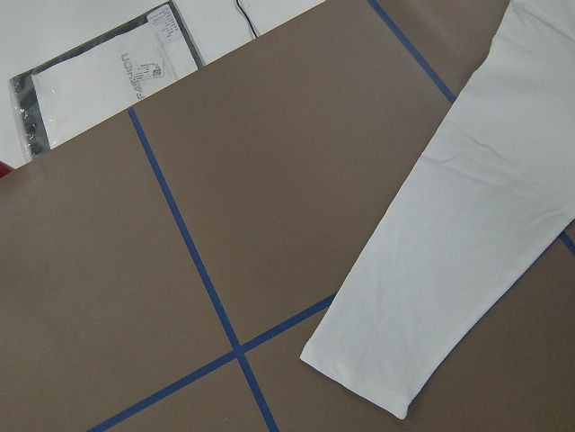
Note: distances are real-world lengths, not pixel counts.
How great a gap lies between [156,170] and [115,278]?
159 millimetres

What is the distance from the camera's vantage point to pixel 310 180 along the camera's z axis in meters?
0.556

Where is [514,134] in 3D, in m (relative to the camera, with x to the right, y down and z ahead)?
(0.289, -0.107, 0.533)

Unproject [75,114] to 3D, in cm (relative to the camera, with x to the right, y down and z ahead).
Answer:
(-39.5, -19.3, 77.8)

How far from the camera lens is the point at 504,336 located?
1.519ft

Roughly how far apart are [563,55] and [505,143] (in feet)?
0.514

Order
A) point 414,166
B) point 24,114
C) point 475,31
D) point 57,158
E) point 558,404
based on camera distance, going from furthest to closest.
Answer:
point 24,114 > point 57,158 > point 475,31 > point 414,166 > point 558,404

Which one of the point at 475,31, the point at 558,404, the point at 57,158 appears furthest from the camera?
the point at 57,158

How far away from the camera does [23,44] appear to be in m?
0.857

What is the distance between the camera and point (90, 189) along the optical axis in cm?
60.3

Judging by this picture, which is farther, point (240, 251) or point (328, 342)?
point (240, 251)

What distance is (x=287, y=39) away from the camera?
0.633 metres

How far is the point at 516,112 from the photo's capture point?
542mm

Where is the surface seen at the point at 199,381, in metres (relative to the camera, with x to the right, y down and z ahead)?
(-0.105, 0.193, 0.497)

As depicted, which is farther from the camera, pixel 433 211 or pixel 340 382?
pixel 433 211

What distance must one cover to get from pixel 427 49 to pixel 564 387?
0.456 meters

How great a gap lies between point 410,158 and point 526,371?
0.278 metres

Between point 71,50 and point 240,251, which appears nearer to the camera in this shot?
point 240,251

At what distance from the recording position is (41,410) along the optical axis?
51.4cm

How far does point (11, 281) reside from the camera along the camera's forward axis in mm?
575

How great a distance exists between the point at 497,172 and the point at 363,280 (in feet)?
0.708

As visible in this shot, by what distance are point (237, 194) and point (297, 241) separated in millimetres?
107

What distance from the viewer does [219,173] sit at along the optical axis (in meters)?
0.580
